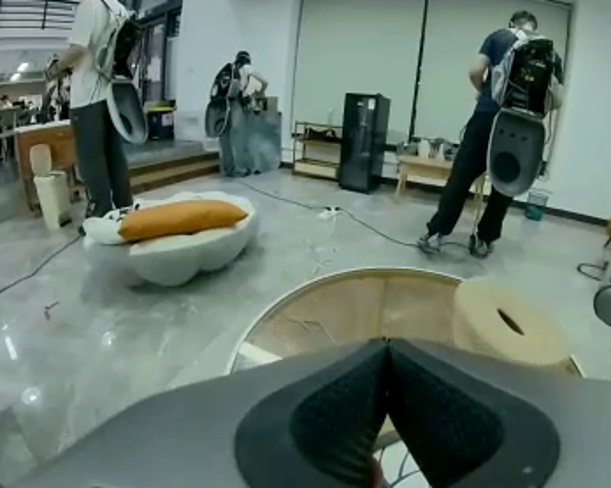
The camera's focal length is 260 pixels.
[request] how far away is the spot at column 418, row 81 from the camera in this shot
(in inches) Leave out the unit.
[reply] 105.5
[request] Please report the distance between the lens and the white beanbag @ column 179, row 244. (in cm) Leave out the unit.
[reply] 114.7
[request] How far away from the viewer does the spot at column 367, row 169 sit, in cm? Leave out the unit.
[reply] 269.9
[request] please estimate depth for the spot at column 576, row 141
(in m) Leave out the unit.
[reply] 1.836
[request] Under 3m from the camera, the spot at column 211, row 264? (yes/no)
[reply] yes
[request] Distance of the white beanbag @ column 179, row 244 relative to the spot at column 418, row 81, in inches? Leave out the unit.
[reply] 123.1
